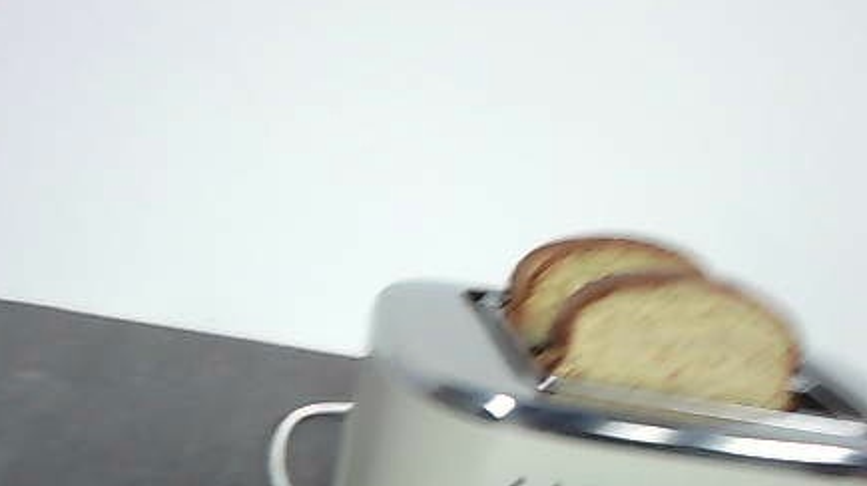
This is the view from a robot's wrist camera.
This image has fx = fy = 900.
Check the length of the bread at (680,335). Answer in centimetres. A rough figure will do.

About 10 cm, I think.

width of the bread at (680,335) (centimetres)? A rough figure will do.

Close to 5 cm.

